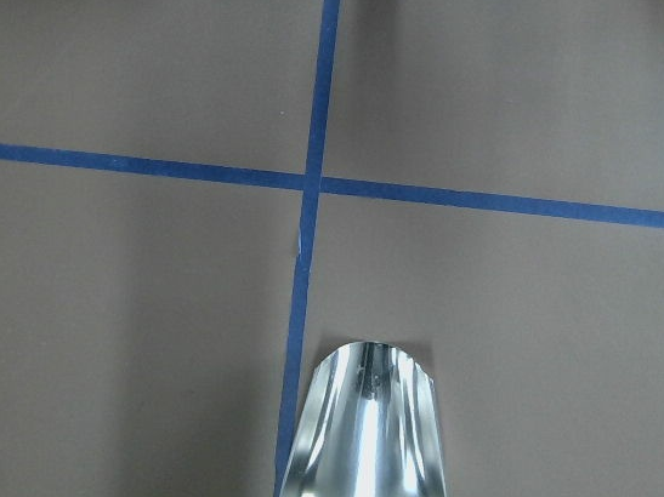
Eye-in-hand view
(1) If you stretched a string from point column 47, row 80 straight to point column 238, row 227, how long would it be? Answer in a sentence.
Solution: The Euclidean distance from point column 47, row 80 to point column 238, row 227 measures 5.9 inches.
(2) What's the distance to point column 367, row 22 from the camera position? Answer in a sentence.
Solution: Looking through the camera, point column 367, row 22 is about 13.3 inches away.
(3) Depth to point column 238, row 227, please. Answer in a sentence.
Solution: Point column 238, row 227 sits 13.8 inches from the camera.
(4) Q: distance between point column 52, row 91 and point column 660, row 33? Answer in a sentence.
Solution: Point column 52, row 91 and point column 660, row 33 sit about 14.7 inches from each other.
(5) Given 5.8 inches, is point column 364, row 3 nearer the camera than that? True or false?
Solution: false
